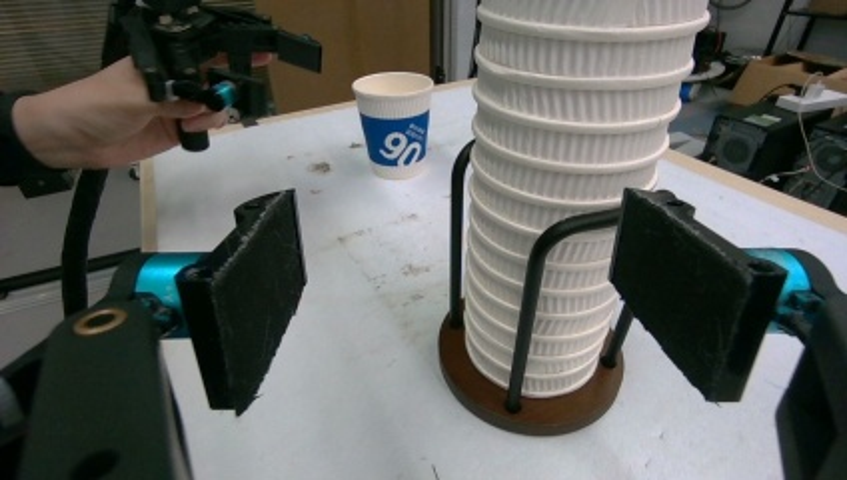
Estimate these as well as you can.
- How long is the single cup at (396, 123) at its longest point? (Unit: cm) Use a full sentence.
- Measured along its longest side, the single cup at (396, 123) is about 11.4 centimetres.
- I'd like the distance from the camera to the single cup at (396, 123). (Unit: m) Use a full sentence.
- Looking through the camera, the single cup at (396, 123) is about 0.415 metres away.
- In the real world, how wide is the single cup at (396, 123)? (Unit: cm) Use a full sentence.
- A gripper closing on the single cup at (396, 123) needs an opening of about 6.5 centimetres.
